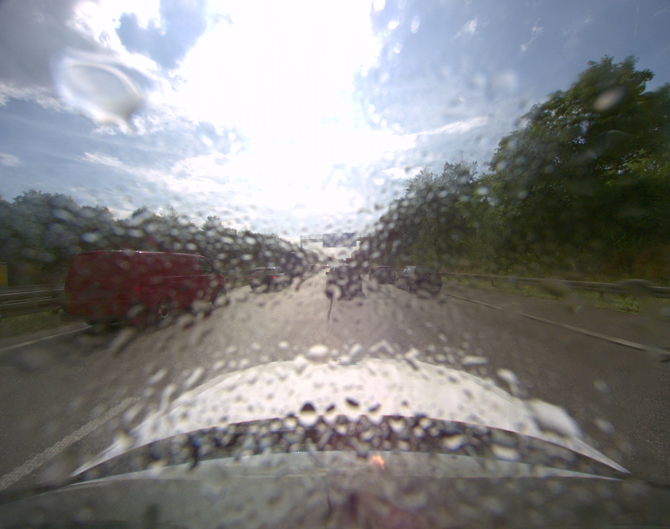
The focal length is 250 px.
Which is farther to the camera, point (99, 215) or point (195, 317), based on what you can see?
point (99, 215)

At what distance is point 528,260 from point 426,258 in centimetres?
2181

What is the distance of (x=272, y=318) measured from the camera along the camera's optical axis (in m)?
7.20

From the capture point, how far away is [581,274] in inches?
516

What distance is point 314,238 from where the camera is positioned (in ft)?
195

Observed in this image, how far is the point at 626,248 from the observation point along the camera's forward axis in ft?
40.8

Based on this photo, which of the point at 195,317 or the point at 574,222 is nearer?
the point at 195,317

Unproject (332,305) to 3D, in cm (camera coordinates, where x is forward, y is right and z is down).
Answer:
(920, -26, 154)

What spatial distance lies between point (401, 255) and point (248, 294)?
4650 centimetres

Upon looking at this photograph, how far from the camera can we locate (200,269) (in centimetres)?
817

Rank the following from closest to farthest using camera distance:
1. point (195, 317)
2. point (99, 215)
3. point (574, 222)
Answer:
point (195, 317)
point (574, 222)
point (99, 215)

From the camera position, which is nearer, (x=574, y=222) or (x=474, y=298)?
(x=474, y=298)

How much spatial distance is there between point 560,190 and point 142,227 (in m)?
76.1

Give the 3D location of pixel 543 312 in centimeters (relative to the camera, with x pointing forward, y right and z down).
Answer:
(751, 610, 146)

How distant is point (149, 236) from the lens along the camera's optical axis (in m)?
62.0

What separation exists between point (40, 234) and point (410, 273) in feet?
216

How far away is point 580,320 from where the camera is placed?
6.41m

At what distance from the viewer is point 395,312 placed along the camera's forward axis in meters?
7.95

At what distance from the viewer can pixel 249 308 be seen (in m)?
8.90

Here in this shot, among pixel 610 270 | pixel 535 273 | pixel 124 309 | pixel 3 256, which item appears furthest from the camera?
pixel 3 256

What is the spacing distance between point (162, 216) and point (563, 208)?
90.5 m

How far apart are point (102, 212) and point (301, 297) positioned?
260 feet

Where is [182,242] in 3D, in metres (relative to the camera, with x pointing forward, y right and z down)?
(70.63, -44.38, -5.69)
